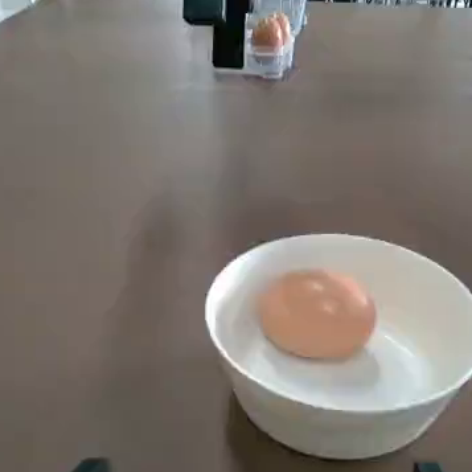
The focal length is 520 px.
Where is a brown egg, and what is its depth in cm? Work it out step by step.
Location: (317, 314)
Endpoints: (259, 314), (376, 314)
Apparent size = 376 - 259 = 117 px
True size ≈ 5.6 cm
Depth = focal length * true size / apparent size = 520 * 5.6 / 117 = 24.9 cm
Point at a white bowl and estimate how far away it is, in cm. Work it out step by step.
Location: (417, 356)
Endpoints: (242, 254), (434, 418)
Apparent size = sqrt((434 - 242)^2 + (418 - 254)^2) = 253 px
True size ≈ 11.4 cm
Depth = focal length * true size / apparent size = 520 * 11.4 / 253 = 23.4 cm
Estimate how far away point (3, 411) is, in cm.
22.9
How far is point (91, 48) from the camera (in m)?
0.79
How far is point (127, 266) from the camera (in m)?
0.32
